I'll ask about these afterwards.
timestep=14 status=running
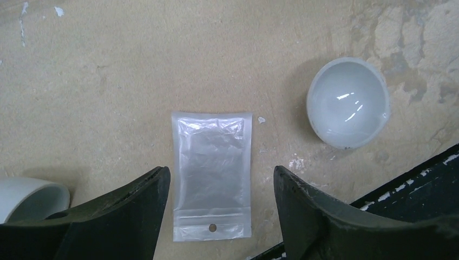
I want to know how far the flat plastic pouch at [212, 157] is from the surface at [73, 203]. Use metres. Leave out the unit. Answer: 0.107
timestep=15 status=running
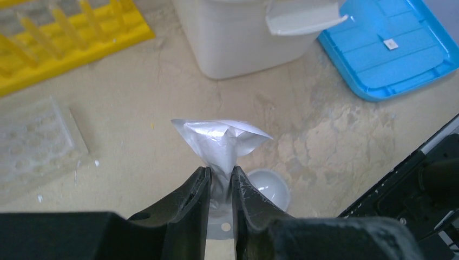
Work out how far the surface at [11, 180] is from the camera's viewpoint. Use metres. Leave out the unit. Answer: 0.276
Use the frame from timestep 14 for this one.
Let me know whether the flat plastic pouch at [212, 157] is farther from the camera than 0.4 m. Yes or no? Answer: No.
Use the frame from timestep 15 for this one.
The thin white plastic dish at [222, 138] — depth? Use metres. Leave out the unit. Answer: 0.131
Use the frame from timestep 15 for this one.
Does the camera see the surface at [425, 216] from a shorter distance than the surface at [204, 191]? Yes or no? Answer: No.
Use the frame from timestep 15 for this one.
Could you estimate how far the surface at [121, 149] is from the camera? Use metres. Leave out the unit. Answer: 0.305
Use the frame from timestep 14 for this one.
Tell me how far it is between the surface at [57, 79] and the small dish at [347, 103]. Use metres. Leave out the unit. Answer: 0.218
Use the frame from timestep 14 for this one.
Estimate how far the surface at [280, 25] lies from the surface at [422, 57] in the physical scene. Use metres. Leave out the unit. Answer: 0.127
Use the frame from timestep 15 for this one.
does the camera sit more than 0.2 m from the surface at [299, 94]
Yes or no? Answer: Yes.
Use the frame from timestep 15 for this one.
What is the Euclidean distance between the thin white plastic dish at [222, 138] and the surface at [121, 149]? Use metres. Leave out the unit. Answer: 0.224
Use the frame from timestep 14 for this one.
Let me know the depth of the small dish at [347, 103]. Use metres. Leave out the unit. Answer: 0.184
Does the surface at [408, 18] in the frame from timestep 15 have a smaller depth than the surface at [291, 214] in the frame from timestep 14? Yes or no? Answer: No.
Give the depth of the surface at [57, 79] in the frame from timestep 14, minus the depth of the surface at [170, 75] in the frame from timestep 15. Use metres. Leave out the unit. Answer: -0.184
